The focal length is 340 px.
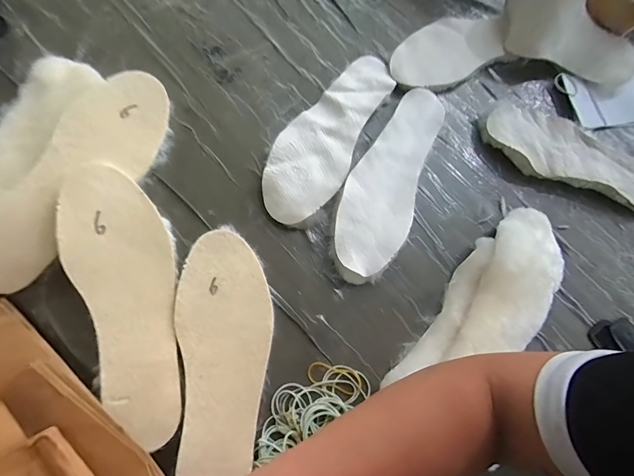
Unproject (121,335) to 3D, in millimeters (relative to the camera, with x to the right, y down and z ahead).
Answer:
(-187, 93, 328)

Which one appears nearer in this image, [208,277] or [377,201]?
[208,277]

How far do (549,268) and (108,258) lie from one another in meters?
0.487

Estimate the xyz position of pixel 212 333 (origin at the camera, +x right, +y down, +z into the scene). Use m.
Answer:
(-0.104, 0.095, 0.341)

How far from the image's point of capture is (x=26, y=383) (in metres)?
0.292

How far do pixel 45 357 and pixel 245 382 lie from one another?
18.0cm

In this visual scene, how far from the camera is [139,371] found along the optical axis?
1.060ft

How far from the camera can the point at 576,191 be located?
0.466 meters

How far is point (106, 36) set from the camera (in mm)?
433

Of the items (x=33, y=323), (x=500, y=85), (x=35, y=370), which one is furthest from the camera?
(x=500, y=85)

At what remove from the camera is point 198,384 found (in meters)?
0.325

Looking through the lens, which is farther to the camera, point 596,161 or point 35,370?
point 596,161

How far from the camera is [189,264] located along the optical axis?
1.167 ft

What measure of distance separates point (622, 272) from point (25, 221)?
2.283 ft

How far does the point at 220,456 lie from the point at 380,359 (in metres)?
0.185

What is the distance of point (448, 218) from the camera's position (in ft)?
1.445

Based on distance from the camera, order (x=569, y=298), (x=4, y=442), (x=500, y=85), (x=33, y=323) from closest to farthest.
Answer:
(x=4, y=442) < (x=33, y=323) < (x=569, y=298) < (x=500, y=85)

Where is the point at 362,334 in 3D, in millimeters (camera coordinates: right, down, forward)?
(51, 110, 389)

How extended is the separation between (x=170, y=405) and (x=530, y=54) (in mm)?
680

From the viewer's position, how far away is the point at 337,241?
39.5 cm

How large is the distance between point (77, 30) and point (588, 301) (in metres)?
0.726

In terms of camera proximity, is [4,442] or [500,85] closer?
[4,442]

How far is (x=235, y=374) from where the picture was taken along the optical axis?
1.104 ft
